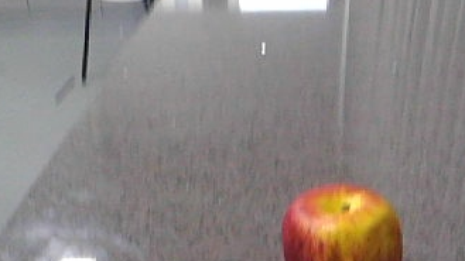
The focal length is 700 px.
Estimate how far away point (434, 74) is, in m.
0.815
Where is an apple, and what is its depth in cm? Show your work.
Position in the image: (341, 229)
Endpoints: (283, 249), (402, 249)
Size in the image = 402 - 283 = 119 px
Actual size ≈ 7.1 cm
Depth = focal length × actual size / size in the image = 700 × 7.1 / 119 = 41.8 cm
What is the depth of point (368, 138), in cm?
65.2
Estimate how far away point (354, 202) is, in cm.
41.8
